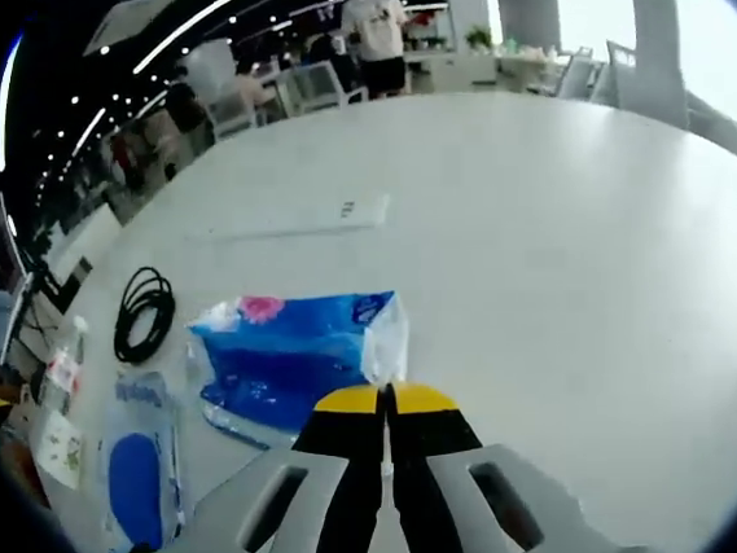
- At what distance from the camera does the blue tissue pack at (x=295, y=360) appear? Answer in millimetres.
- 128 mm.
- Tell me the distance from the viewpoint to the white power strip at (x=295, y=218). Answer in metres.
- 0.292 m.
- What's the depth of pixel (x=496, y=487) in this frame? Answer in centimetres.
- 4.6 cm.
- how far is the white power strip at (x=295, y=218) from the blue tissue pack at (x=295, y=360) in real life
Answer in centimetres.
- 20.0 cm.
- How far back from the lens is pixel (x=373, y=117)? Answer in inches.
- 20.6 in.
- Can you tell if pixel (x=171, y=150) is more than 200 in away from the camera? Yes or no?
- No.
